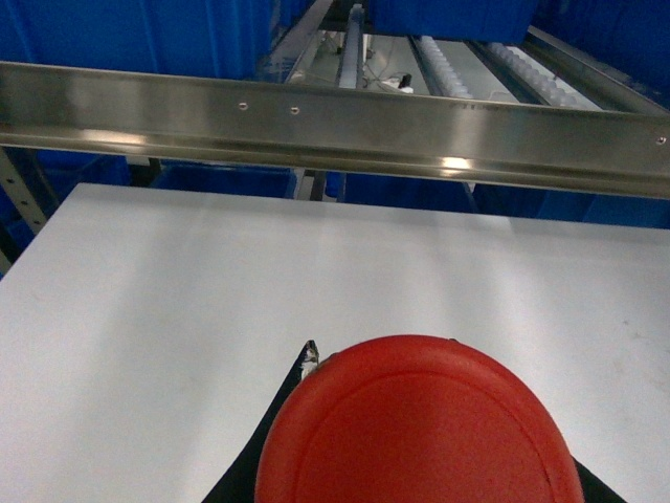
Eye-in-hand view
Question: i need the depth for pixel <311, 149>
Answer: 49.8 centimeters

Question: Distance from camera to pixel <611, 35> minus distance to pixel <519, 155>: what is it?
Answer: 22.1 centimeters

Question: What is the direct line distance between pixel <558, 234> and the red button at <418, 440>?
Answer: 58.8 centimeters

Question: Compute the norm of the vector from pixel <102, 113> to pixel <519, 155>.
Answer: 47.8 centimeters

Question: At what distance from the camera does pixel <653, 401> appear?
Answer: 42.2 centimeters

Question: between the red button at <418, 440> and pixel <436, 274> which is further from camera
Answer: Pixel <436, 274>

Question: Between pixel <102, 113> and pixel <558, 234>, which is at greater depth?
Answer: Pixel <558, 234>

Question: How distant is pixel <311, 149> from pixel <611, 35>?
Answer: 58.8 centimeters

